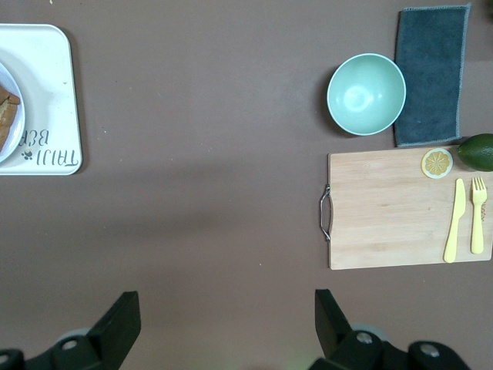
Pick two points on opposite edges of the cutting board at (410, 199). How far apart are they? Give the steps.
Actual span ~ 23.4 cm
Edge pixels: (407, 149), (414, 264)
Span in pixels = sqrt((414 - 407)**2 + (264 - 149)**2) = 115 px
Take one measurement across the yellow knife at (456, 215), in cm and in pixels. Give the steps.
Actual span ~ 16.4 cm
Edge pixels: (449, 262), (462, 182)
Span in pixels = sqrt((462 - 449)**2 + (262 - 182)**2) = 81 px
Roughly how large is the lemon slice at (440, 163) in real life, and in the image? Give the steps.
Actual span ~ 5.9 cm
Edge pixels: (421, 163), (452, 163)
Span in pixels = 452 - 421 = 31 px
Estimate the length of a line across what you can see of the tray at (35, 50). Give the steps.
Actual span ~ 26.8 cm
Edge pixels: (41, 25), (41, 174)
Span in pixels = 174 - 25 = 149 px
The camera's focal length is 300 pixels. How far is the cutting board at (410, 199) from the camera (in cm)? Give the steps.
Depth = focal length * actual span / span in pixels = 300 * 23.4 / 115 = 61.0 cm
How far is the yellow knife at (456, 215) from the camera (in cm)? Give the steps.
Depth = focal length * actual span / span in pixels = 300 * 16.4 / 81 = 60.7 cm
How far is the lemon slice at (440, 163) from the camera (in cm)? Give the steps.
Depth = focal length * actual span / span in pixels = 300 * 5.9 / 31 = 57.1 cm
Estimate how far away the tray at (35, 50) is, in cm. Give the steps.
Depth = focal length * actual span / span in pixels = 300 * 26.8 / 149 = 54.0 cm
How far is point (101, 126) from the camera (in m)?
0.556
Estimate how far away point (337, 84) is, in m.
0.521
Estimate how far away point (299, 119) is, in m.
0.553
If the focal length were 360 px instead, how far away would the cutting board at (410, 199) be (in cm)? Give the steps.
Depth = focal length * actual span / span in pixels = 360 * 23.4 / 115 = 73.3 cm
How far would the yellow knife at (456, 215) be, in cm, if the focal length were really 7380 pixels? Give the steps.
Depth = focal length * actual span / span in pixels = 7380 * 16.4 / 81 = 1494.2 cm
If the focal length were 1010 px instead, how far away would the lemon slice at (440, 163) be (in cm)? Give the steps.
Depth = focal length * actual span / span in pixels = 1010 * 5.9 / 31 = 192.2 cm
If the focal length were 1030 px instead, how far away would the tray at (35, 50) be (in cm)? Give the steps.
Depth = focal length * actual span / span in pixels = 1030 * 26.8 / 149 = 185.3 cm
